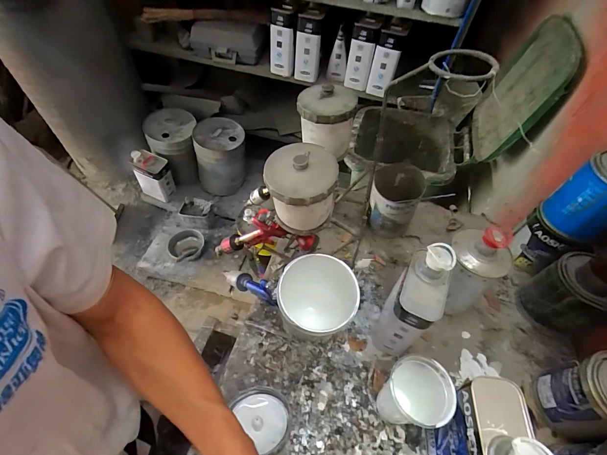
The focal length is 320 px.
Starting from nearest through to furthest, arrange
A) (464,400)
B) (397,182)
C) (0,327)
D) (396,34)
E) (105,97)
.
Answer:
1. (0,327)
2. (464,400)
3. (397,182)
4. (396,34)
5. (105,97)

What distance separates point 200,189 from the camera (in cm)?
172.7

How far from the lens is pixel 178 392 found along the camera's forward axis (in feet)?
1.05

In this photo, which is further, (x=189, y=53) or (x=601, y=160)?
(x=189, y=53)

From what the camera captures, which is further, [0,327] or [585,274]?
[585,274]

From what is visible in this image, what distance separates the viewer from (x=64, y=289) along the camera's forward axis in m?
0.26

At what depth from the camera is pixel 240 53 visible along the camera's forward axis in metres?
1.23

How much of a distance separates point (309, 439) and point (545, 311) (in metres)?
0.47

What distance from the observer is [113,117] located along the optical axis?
53.50 inches

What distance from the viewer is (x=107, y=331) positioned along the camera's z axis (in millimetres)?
326

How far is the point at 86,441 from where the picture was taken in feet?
0.98

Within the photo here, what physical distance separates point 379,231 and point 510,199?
0.58 metres

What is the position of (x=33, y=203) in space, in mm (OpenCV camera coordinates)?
(-191, -17, 223)

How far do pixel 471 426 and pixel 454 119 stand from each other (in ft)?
4.59

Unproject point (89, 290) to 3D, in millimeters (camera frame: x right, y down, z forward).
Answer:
(-187, 55, 277)

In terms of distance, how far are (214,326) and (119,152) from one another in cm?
117.7

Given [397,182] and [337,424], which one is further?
[397,182]

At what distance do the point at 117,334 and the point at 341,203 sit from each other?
52.8cm

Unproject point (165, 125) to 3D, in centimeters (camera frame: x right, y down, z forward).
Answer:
(-66.8, -49.2, 153.1)

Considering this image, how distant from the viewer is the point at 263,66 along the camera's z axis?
51.83 inches

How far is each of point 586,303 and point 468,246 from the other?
0.21 metres

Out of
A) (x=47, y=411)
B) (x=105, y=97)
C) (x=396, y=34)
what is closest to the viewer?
(x=47, y=411)

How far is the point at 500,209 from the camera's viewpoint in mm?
1061
